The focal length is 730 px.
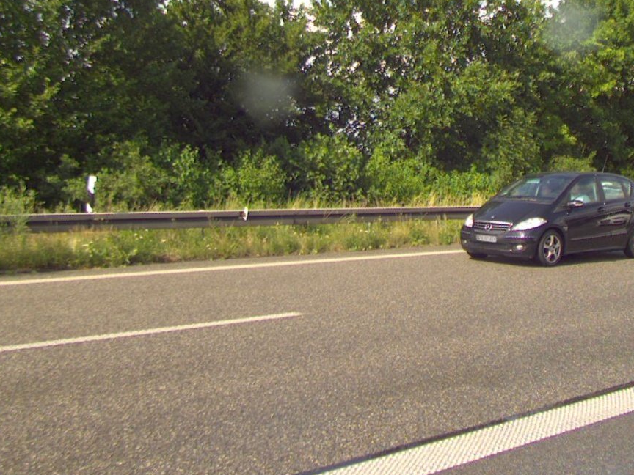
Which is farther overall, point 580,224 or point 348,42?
point 348,42

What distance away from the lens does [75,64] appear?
51.2 ft

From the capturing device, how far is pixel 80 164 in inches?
663

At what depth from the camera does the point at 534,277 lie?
10.2 metres

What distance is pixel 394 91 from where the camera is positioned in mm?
25161

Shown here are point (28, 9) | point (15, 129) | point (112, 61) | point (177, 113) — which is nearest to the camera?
point (15, 129)

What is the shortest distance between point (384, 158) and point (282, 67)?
3.74 m

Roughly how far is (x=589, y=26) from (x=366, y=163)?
12456 mm

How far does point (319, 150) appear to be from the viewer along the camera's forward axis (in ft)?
59.8

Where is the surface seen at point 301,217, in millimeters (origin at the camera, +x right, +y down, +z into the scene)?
(-295, -394, 14546)

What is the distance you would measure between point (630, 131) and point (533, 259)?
1690cm

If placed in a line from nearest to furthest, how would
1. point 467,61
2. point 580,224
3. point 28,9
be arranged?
point 580,224 → point 28,9 → point 467,61

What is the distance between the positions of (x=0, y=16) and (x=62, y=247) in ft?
27.8

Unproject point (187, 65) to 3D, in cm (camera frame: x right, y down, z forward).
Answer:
(-351, -450, 1961)

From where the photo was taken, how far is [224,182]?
56.2 feet

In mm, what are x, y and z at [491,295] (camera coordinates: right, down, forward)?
(2072, 652, 8649)

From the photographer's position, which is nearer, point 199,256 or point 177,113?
point 199,256

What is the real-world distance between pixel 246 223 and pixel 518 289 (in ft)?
20.2

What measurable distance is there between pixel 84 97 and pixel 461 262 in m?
8.75

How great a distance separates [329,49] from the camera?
1014 inches

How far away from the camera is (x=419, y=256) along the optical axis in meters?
12.7

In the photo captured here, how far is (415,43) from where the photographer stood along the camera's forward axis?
22.2m

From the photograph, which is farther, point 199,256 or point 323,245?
point 323,245
